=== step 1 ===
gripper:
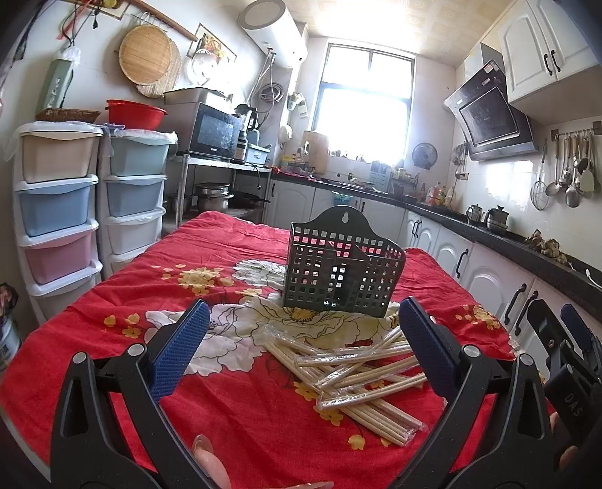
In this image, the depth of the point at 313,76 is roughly 231.1 cm.
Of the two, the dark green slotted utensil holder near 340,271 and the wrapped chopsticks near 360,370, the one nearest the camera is the wrapped chopsticks.
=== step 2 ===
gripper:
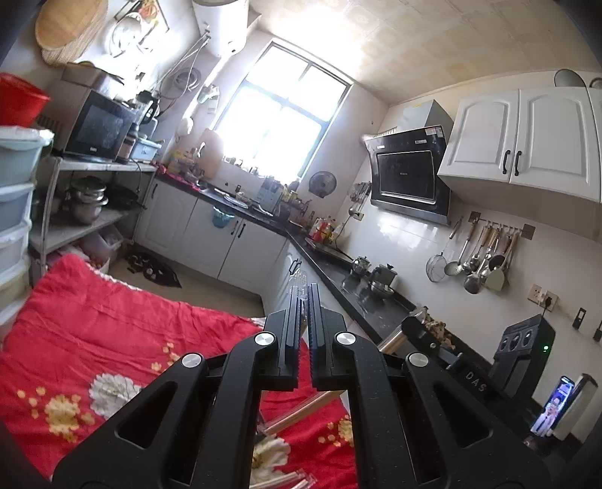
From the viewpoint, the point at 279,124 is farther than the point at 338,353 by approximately 228.0 cm.
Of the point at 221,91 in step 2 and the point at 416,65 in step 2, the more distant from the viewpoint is the point at 221,91 in step 2.
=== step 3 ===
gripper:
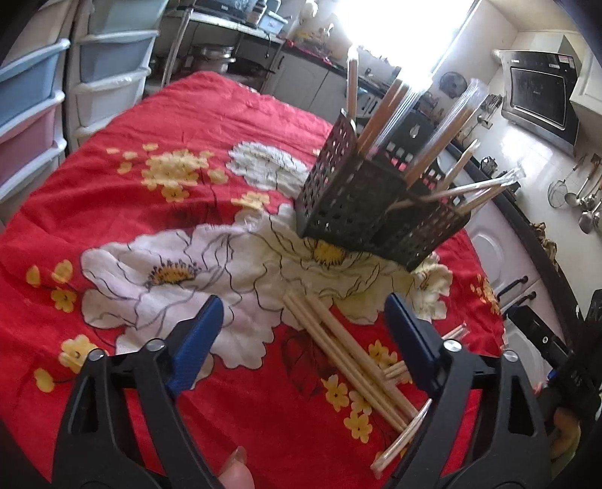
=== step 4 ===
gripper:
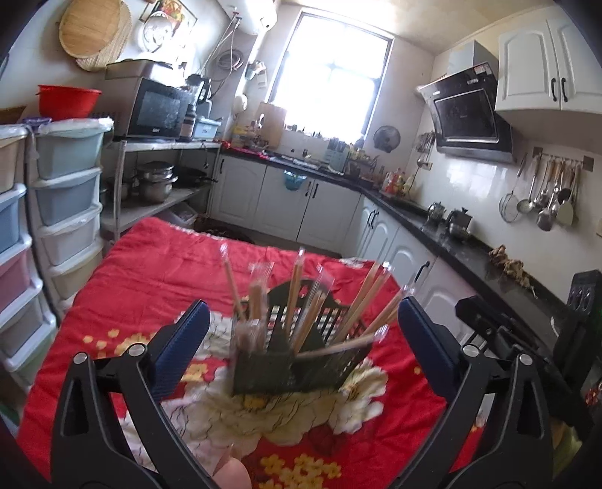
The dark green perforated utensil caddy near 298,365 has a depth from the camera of 26.5 cm.
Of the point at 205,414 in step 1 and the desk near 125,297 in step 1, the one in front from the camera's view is the point at 205,414 in step 1.
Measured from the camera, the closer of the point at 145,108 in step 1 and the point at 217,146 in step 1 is the point at 145,108 in step 1.
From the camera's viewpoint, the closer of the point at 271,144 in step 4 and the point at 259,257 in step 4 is the point at 259,257 in step 4.
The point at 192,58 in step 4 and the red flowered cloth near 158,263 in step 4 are 177.7 cm apart.
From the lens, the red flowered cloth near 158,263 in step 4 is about 44.8 cm away.
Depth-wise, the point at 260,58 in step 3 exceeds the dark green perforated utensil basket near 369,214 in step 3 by 123.5 cm.
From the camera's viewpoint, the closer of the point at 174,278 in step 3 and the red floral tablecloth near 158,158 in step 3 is the point at 174,278 in step 3.
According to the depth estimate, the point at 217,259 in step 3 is 17.1 cm from the camera.
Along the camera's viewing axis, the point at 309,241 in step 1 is 38.5 cm out.
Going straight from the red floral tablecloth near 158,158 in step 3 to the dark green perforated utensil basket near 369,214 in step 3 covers 23.0 cm.
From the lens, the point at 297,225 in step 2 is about 227.4 cm away.
